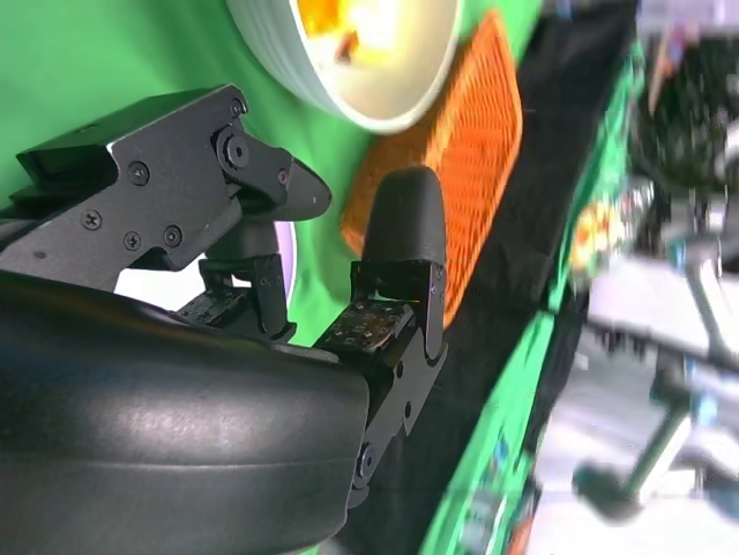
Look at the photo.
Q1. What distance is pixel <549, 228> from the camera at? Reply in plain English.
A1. Maybe 0.95m.

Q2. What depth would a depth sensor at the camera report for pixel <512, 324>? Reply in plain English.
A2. About 0.91m.

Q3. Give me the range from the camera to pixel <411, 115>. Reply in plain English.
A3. About 0.32m.

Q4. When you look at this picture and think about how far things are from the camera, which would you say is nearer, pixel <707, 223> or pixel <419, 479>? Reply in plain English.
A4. Pixel <419, 479>.

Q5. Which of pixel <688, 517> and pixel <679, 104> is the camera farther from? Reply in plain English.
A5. Pixel <679, 104> sits farther back.

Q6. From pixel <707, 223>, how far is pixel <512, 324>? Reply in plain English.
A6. Close to 0.57m.

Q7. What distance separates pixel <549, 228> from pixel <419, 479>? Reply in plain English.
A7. About 0.57m apart.

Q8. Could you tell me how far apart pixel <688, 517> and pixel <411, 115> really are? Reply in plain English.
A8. It's about 1.94m.

